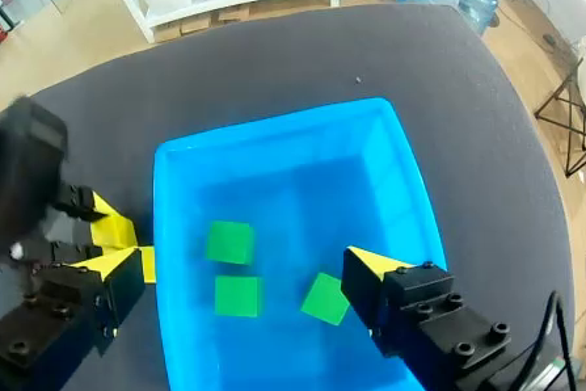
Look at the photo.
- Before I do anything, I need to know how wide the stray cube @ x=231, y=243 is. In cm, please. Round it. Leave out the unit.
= 3
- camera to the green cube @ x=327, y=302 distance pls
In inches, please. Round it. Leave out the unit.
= 6
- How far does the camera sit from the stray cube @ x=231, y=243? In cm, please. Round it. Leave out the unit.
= 19
